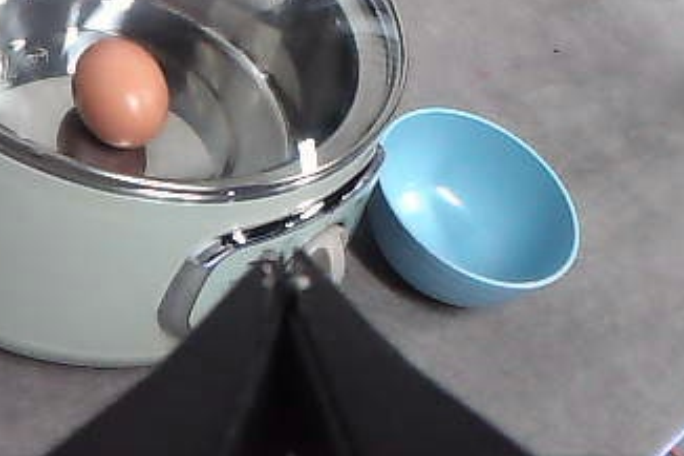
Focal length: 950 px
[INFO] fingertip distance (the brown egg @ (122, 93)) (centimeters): 31.0
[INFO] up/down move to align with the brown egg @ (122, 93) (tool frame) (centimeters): 8.1 down
